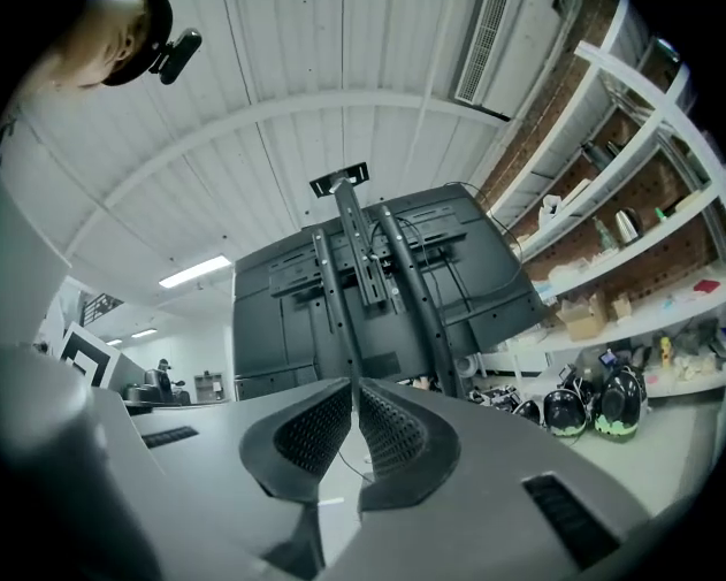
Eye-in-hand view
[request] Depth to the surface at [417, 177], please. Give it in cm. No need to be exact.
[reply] approximately 197cm
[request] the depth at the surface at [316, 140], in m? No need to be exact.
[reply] approximately 1.29m
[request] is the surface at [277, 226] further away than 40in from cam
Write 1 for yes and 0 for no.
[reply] 1
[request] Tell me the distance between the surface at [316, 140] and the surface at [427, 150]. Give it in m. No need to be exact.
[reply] approximately 1.22m
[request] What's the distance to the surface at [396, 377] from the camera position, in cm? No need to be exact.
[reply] approximately 43cm
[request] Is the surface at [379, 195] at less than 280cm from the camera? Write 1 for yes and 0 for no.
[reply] 1
